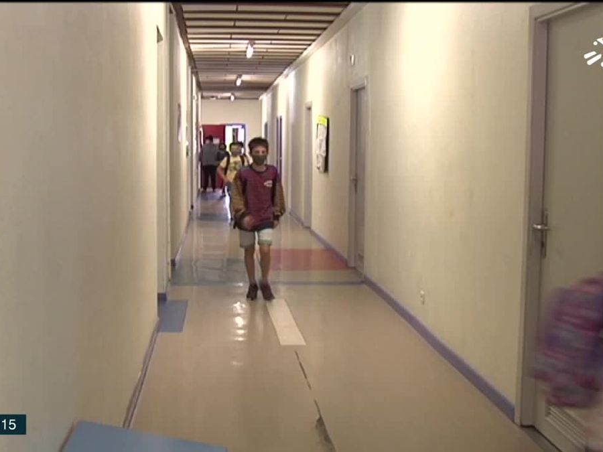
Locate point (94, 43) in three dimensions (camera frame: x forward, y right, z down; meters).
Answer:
(2.40, -0.63, -0.55)

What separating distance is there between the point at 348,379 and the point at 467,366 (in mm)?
704

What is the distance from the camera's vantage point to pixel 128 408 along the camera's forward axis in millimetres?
3742

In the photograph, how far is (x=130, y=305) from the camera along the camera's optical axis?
3832mm

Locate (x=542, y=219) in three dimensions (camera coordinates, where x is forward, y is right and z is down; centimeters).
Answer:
(372, 113, -3)

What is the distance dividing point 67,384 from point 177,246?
7.16 m

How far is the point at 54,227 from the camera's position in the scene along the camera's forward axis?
203 cm

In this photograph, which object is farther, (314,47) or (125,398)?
(314,47)

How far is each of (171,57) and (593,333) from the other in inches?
259

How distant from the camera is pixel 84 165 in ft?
8.03

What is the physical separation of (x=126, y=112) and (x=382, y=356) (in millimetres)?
2435

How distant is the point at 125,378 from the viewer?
3.65m

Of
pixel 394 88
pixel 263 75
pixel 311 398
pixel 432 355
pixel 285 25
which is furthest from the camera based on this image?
pixel 263 75

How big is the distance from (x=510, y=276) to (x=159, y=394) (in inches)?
76.7

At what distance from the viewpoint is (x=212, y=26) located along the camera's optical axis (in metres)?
9.32

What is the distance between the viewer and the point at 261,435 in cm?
369

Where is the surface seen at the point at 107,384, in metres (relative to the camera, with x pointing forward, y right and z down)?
(3.04, -0.74, 0.60)

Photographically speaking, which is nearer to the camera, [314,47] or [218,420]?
[218,420]

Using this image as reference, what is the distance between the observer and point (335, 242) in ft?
32.1

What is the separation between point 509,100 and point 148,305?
2.46 meters

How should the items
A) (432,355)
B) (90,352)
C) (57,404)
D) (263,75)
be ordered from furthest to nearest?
1. (263,75)
2. (432,355)
3. (90,352)
4. (57,404)

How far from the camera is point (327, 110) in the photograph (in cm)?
1037

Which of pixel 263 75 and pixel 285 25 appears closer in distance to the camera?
pixel 285 25
